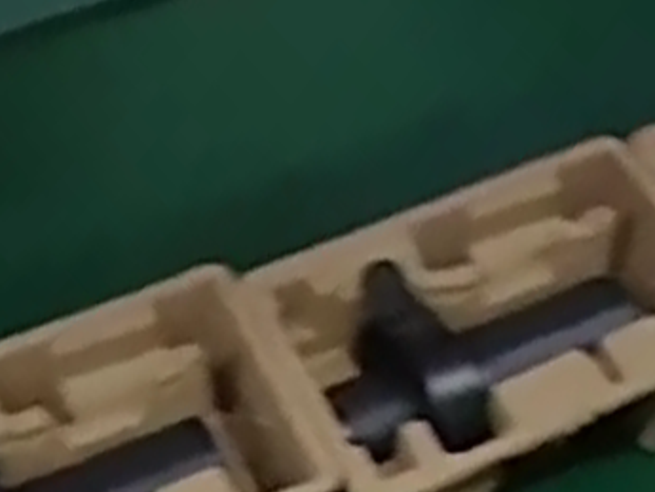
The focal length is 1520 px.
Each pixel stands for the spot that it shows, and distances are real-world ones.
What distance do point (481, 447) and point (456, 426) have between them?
22 millimetres

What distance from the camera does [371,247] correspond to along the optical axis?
0.762 metres

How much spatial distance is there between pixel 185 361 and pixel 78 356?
5.2 cm

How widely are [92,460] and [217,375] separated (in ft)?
0.251

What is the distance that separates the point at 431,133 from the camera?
1.442 meters

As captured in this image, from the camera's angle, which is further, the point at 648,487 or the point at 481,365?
the point at 648,487

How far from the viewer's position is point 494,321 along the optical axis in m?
0.788

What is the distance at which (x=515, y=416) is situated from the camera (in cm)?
71.7

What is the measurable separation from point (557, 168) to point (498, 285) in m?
0.071

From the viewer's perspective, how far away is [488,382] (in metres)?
0.722

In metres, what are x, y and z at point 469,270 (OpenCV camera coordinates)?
(0.071, 0.013, 0.763)

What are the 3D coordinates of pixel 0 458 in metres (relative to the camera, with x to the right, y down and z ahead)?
(-0.152, 0.099, 0.697)

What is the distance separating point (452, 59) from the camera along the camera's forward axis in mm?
1409

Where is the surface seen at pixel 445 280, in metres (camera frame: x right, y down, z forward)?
(0.059, 0.017, 0.764)

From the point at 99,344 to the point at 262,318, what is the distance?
0.080 metres

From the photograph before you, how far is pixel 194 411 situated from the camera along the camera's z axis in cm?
73.5

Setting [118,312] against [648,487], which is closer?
[118,312]

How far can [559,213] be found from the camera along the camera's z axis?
0.809 meters

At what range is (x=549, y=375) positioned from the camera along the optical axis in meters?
0.721

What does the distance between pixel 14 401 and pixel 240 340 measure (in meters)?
0.113
